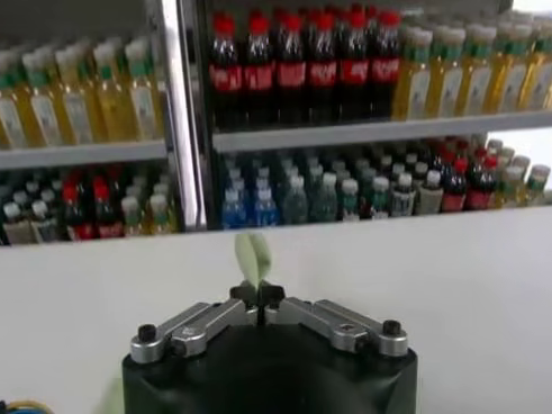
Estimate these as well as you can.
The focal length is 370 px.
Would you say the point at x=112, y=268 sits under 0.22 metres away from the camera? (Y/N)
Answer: N
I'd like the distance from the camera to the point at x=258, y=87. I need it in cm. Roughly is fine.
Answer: 82 centimetres
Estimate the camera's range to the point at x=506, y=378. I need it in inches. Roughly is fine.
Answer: 9 inches
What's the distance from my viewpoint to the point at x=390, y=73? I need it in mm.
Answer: 846 millimetres
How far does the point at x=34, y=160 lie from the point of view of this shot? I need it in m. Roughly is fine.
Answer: 0.78 metres
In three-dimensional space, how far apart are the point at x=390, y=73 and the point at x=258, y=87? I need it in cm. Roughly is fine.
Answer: 30 centimetres
